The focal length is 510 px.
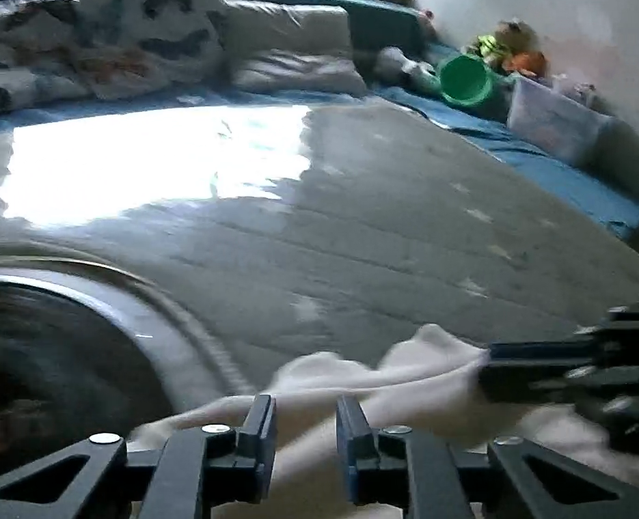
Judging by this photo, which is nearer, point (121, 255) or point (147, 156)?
point (121, 255)

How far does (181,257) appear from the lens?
31.7cm

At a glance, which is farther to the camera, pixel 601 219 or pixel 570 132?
pixel 570 132

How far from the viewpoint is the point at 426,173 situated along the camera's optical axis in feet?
1.739

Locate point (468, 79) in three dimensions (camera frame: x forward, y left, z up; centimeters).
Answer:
(208.8, -66.0, 80.2)

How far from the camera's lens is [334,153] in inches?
20.52

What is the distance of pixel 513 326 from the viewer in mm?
333

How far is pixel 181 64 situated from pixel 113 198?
4.944 feet

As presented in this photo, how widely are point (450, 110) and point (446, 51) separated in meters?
0.533

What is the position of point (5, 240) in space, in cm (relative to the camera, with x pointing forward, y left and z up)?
(29.6, 21.2, 1.6)

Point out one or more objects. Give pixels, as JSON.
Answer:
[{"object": "cloth", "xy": [413, 375]}]

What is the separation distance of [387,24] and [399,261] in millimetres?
2253

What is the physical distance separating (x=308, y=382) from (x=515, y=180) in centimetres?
45.6

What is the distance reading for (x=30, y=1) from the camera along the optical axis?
1329 mm

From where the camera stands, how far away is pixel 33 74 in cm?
133.3

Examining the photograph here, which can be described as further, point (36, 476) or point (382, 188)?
point (382, 188)

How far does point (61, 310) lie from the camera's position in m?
0.260

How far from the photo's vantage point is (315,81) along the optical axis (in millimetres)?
1855
